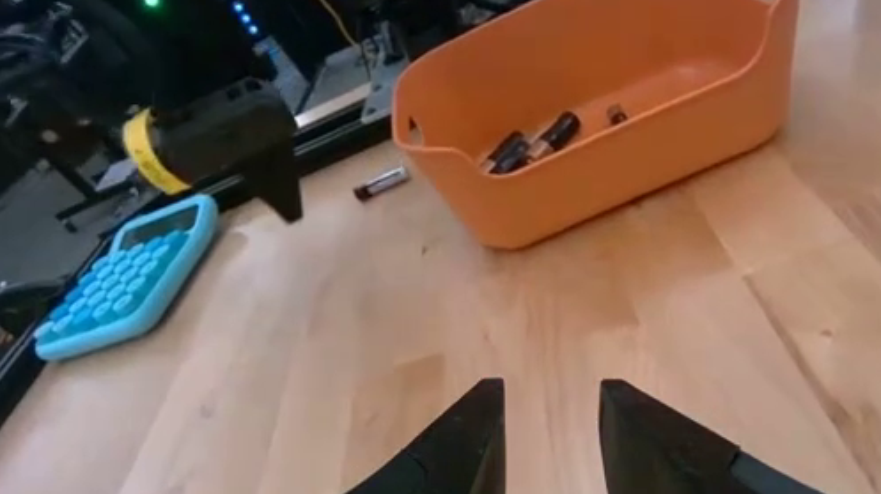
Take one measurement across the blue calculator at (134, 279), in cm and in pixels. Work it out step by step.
Real size ~ 16.5 cm
Edge pixels: (70, 358), (206, 194)
Size in pixels = sqrt((206 - 70)**2 + (358 - 194)**2) = 213 px
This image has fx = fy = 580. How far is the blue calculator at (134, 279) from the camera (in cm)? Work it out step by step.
Distance = focal length * real size / size in pixels = 580 * 16.5 / 213 = 44.9 cm
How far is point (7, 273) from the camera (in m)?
3.48
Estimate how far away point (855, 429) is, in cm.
17.9
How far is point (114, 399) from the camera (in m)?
0.37
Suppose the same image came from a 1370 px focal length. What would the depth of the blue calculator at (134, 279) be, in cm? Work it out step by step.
Distance = focal length * real size / size in pixels = 1370 * 16.5 / 213 = 106.1 cm
